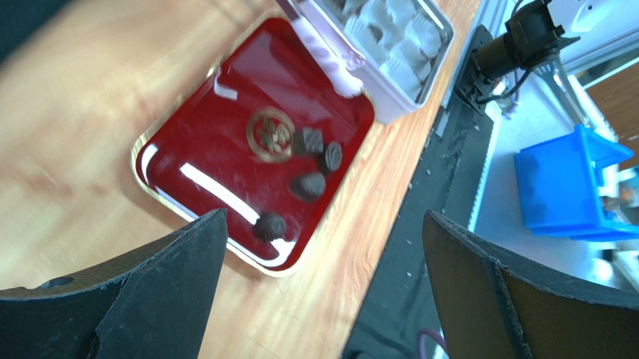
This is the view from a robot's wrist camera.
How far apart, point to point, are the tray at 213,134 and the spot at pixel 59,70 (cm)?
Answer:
12.1
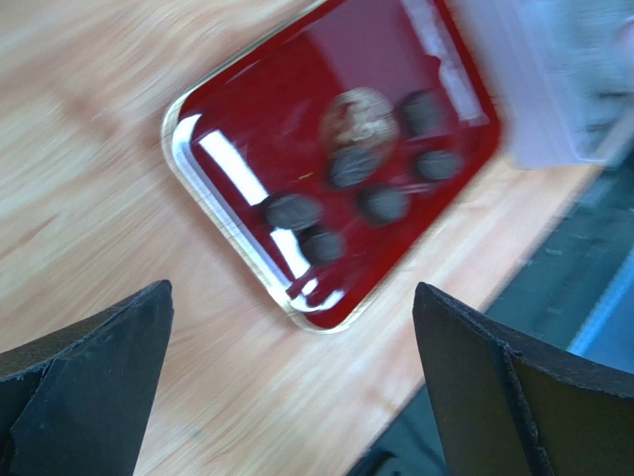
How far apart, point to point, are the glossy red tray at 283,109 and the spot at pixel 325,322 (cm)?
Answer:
13.8
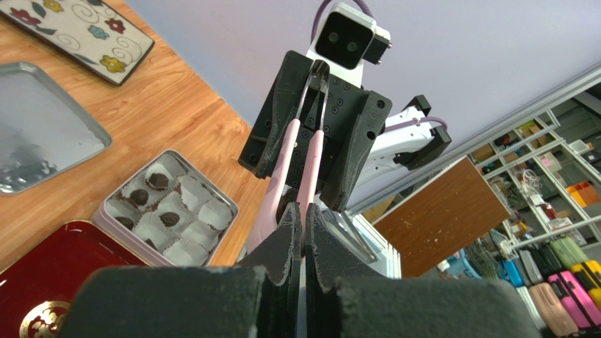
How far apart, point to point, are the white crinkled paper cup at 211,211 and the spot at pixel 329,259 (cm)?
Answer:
54.0
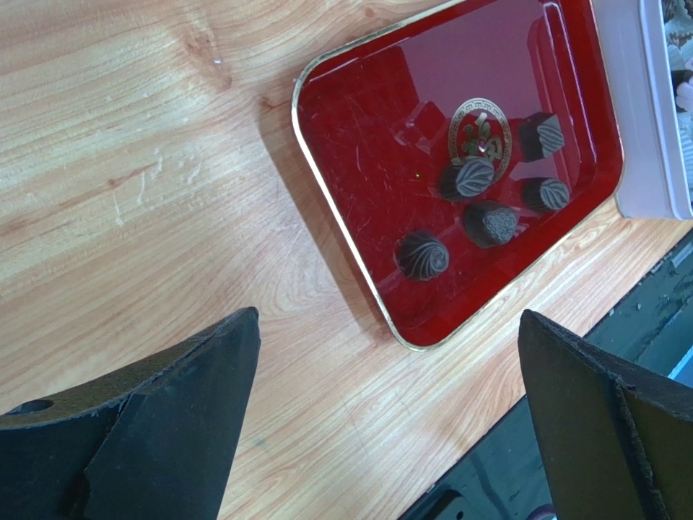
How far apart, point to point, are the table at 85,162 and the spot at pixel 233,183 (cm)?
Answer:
5.9
